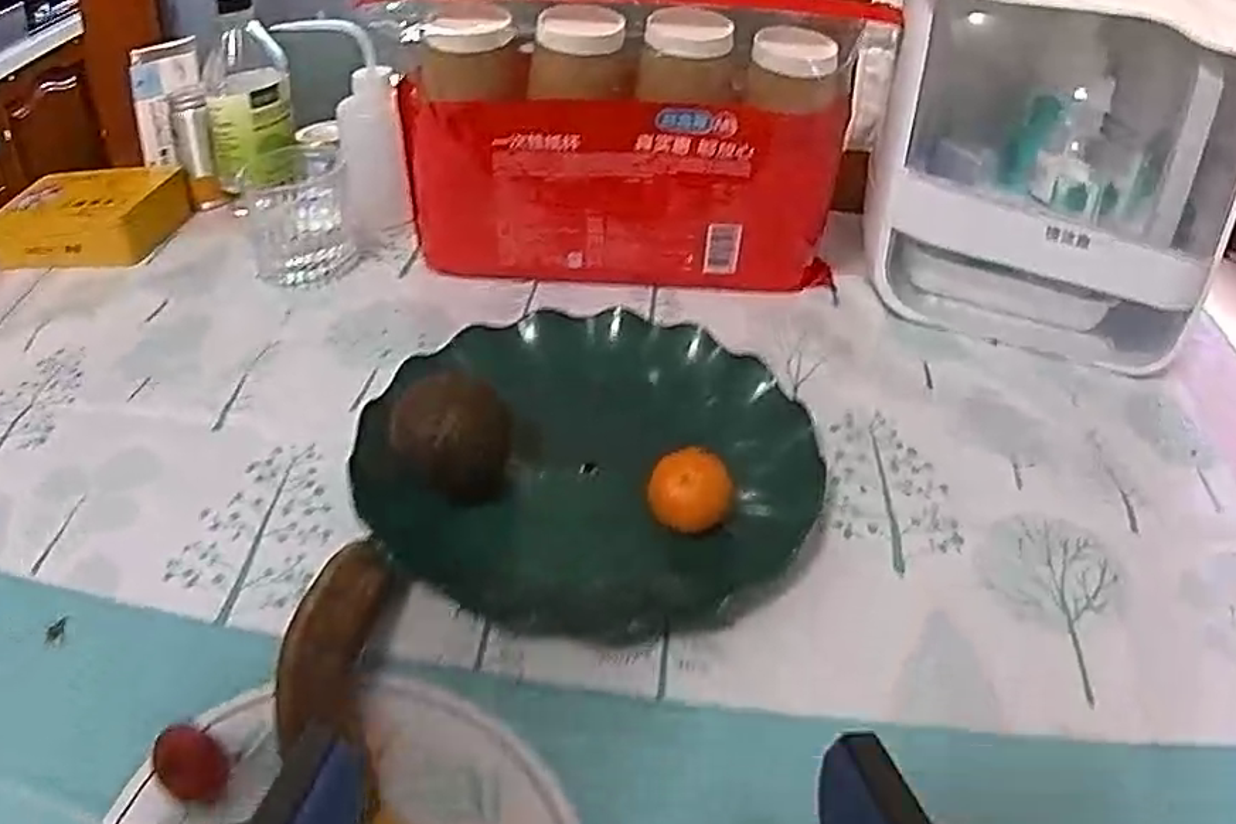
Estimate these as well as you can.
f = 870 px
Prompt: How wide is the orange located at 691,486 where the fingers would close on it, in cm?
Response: I'd put it at 4.1 cm.

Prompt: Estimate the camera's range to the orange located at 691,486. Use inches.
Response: 15.9 in from the camera.

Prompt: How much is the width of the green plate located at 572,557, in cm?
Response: Probably around 23.8 cm.

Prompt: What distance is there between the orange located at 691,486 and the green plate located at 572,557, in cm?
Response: Estimated: 6.6 cm.

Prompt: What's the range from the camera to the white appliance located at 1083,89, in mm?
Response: The camera is 436 mm from the white appliance located at 1083,89.

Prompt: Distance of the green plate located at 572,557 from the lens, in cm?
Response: I'd estimate 41.2 cm.

